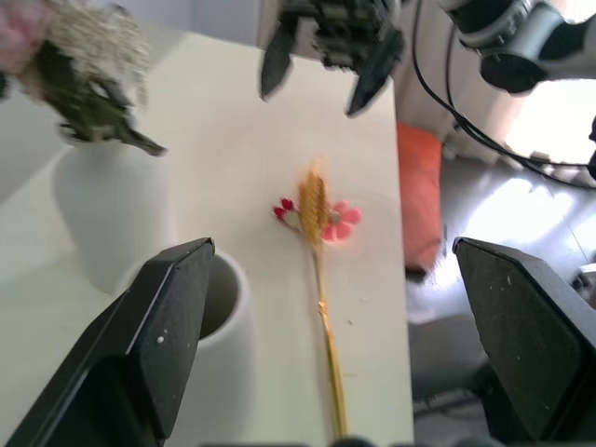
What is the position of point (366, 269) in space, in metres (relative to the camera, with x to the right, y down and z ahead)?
(0.065, 0.041, 0.352)

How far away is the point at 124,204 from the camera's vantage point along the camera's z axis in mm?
237

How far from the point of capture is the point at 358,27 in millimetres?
275

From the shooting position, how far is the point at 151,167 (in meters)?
0.25

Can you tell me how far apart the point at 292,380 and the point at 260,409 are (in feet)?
0.10

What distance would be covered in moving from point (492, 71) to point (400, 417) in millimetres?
329

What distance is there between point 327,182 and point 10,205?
0.33 metres

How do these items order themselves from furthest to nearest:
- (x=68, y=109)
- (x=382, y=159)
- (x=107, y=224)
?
(x=382, y=159)
(x=107, y=224)
(x=68, y=109)

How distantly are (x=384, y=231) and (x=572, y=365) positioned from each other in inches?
13.25

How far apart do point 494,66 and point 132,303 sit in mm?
399

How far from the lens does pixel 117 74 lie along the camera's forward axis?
0.17 meters

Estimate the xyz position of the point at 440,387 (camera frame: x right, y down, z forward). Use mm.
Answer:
(179, 203, 458)

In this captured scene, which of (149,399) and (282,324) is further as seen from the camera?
(282,324)

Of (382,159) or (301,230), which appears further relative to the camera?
(382,159)

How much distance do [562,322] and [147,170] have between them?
9.52 inches

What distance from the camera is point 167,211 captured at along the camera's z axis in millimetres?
283

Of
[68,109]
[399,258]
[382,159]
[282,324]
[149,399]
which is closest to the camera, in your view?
[149,399]

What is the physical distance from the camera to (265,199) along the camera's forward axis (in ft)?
1.33

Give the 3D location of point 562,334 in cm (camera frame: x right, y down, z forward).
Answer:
(4.5, 1.8, 6.2)

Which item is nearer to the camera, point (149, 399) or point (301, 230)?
point (149, 399)

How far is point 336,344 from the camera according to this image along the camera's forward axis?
29.3cm

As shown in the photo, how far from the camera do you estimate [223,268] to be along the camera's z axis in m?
0.18

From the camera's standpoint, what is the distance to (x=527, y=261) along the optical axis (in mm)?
76
